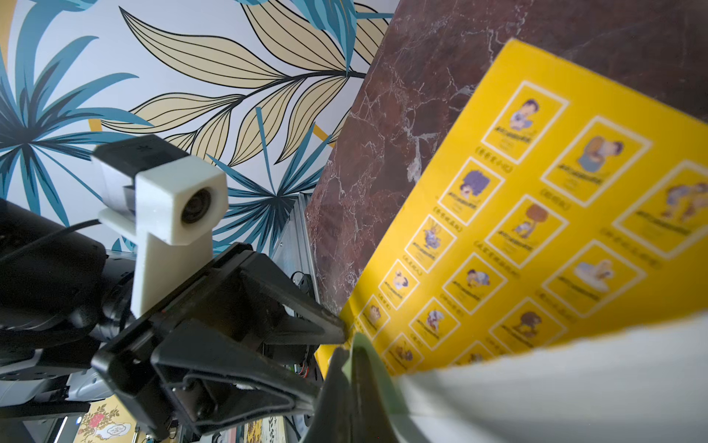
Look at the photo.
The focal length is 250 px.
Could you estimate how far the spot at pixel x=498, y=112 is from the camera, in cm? 9.0
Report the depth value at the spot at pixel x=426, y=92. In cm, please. 27.5
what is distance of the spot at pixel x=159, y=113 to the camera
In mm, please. 423
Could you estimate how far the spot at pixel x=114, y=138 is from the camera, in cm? 43.1
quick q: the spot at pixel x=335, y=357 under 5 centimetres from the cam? No
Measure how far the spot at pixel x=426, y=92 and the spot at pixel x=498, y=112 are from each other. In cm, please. 21.0
